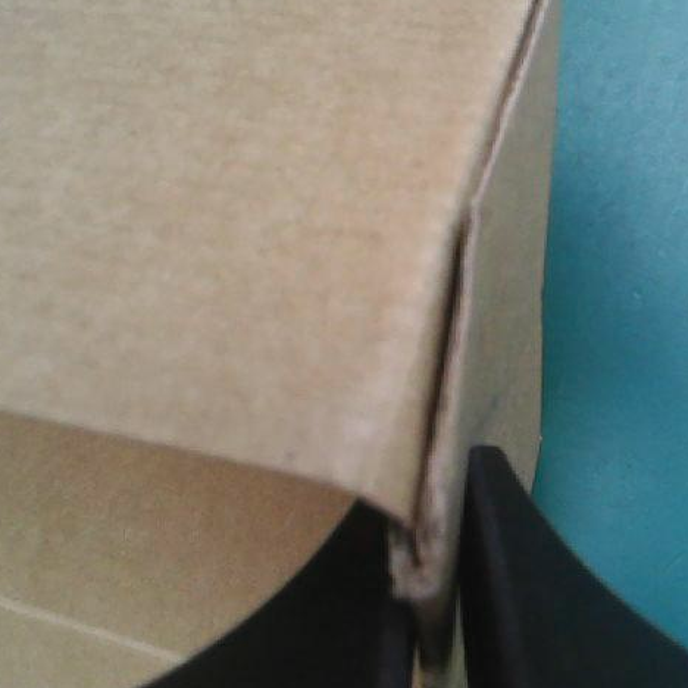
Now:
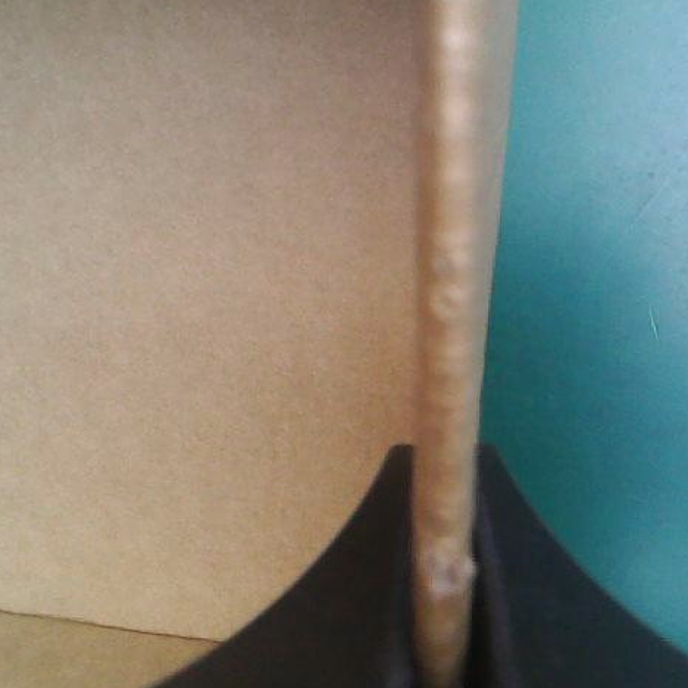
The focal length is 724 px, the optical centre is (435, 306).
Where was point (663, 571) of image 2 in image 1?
out of view
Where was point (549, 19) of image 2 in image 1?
out of view
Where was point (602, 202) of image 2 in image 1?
out of view
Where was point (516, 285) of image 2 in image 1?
[611, 146]
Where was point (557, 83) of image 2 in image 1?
out of view
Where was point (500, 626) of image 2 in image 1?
on the gripper
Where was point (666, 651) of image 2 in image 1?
on the gripper
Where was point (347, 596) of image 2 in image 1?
on the gripper
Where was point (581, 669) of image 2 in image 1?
on the gripper
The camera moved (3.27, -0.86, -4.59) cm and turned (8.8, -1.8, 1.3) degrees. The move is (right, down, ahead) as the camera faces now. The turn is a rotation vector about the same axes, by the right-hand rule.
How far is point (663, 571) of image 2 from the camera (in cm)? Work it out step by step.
Match in image 1: out of view, so can't triangulate
Depth by eye ≈ 26.9 cm
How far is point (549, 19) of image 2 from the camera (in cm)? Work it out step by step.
Match in image 1: out of view, so can't triangulate
Depth by eye ≈ 29.0 cm
